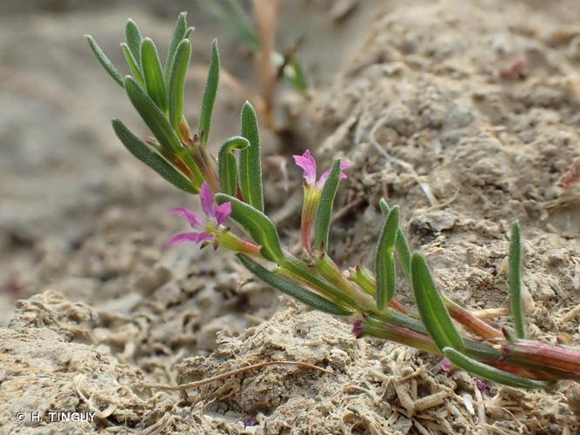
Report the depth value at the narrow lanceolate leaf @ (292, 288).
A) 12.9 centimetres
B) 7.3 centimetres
B
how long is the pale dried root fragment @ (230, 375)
1.6 centimetres
